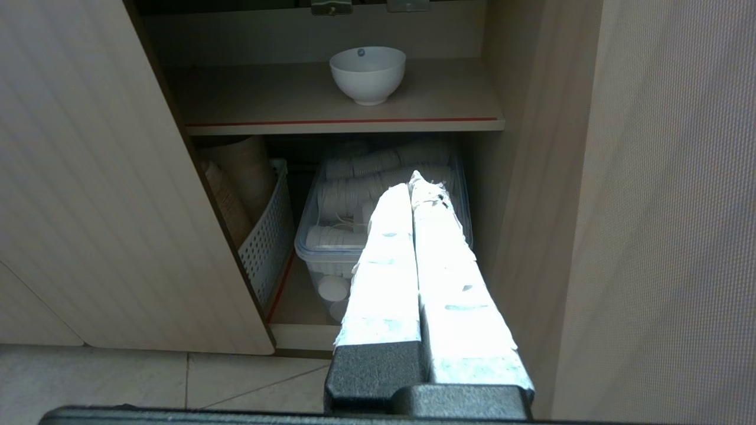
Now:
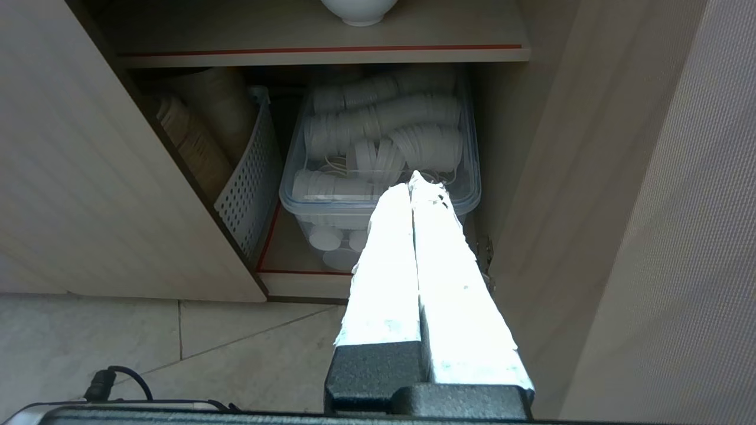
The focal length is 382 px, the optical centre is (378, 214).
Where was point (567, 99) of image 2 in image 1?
[529, 151]
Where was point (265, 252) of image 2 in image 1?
[275, 306]
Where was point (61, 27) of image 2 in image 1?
[150, 98]
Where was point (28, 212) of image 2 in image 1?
[74, 255]
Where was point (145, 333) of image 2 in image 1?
[152, 387]
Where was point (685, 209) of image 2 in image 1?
[605, 209]
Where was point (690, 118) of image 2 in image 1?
[599, 146]
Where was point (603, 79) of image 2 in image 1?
[549, 131]
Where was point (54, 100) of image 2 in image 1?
[127, 153]
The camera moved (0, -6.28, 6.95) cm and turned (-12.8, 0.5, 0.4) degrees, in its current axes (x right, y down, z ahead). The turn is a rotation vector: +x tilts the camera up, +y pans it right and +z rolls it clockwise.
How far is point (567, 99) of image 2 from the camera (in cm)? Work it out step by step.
Same point in image 1: (529, 151)
Lens distortion: small
With the camera's turn undone = (529, 151) rotated by (12.8, -0.5, -0.4) degrees = (534, 58)
Shift in y = 58 − 99 = -41 px
Pixels from centre = 58 − 214 = -156 px
Depth = (focal length × move down − pixels from centre × move ahead) ÷ shift = (382 × (-6.28) − (-156) × 6.95) ÷ (-41) = (-2398.96 − (-1084.2)) ÷ (-41) = -1314.76 ÷ (-41) = 32.1 cm
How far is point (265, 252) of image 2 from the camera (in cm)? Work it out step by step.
Same point in image 1: (275, 306)
Lens distortion: small
With the camera's turn undone = (275, 306) rotated by (12.8, -0.5, -0.4) degrees = (275, 220)
Shift in y = 220 − 252 = -32 px
Pixels from centre = 220 − 214 = 6 px
Depth = (focal length × move down − pixels from centre × move ahead) ÷ shift = (382 × (-6.28) − 6 × 6.95) ÷ (-32) = (-2398.96 − 41.7) ÷ (-32) = -2440.66 ÷ (-32) = 76.3 cm
